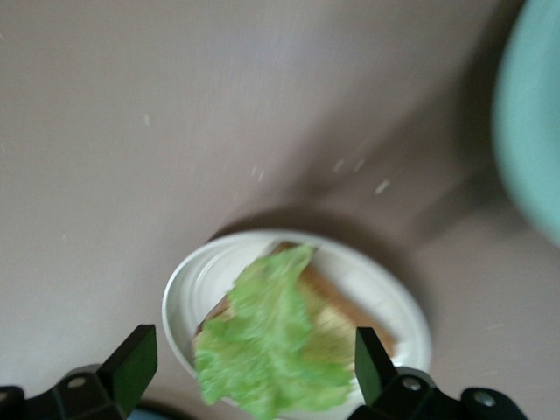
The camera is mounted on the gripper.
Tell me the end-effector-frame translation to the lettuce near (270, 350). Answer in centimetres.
0.3cm right, 5.2cm down, 8.0cm forward.
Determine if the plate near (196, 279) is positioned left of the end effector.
yes
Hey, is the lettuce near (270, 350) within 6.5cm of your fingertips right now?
no
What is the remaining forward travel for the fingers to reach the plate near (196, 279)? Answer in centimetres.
Approx. 10.1cm.
